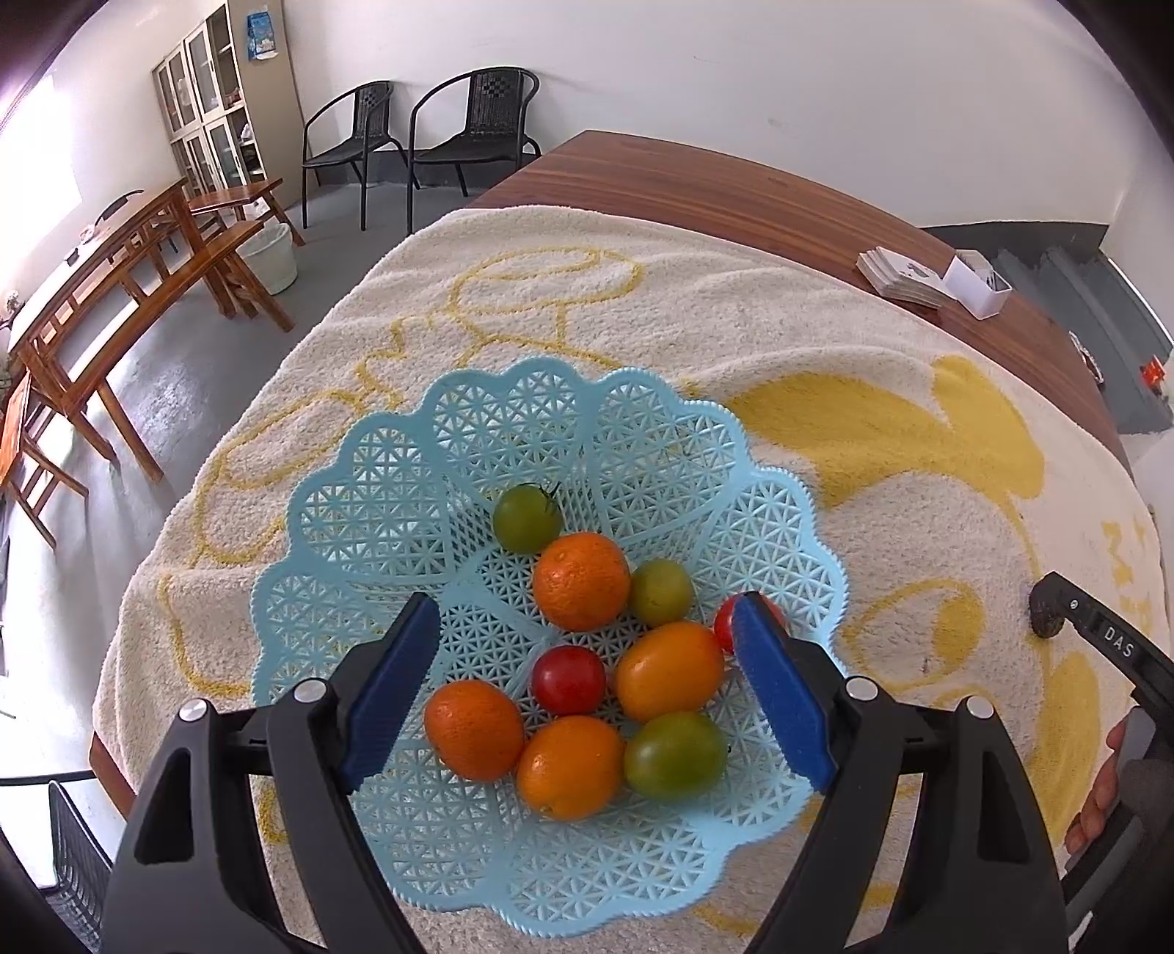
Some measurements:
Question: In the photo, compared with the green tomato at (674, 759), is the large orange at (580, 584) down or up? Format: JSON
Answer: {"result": "up"}

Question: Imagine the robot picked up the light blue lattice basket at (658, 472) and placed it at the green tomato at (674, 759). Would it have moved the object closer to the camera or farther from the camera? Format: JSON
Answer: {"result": "closer"}

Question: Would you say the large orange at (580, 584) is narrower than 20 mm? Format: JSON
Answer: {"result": false}

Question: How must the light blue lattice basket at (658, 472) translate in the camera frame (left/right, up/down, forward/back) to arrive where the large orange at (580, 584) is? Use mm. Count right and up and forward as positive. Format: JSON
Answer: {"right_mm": -34, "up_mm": -41, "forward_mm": -40}

